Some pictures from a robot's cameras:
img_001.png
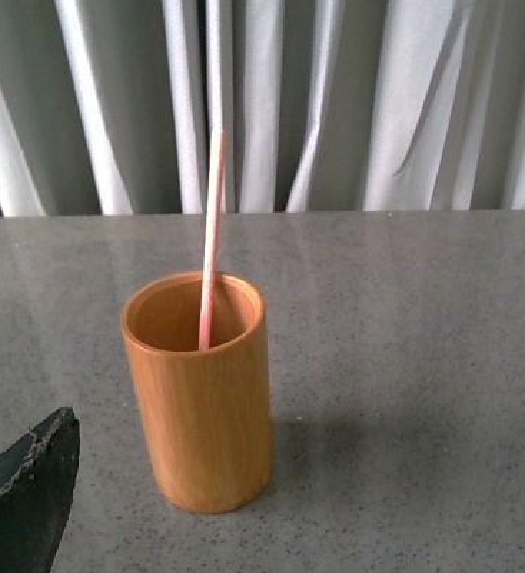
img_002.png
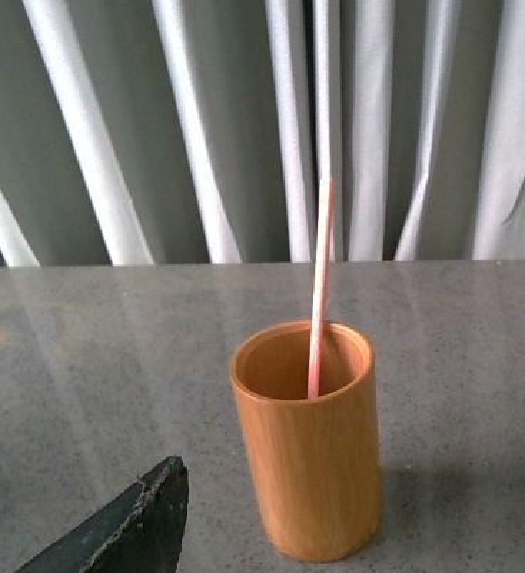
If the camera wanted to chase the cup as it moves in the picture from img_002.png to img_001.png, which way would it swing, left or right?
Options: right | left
left
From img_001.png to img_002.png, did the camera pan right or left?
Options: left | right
left
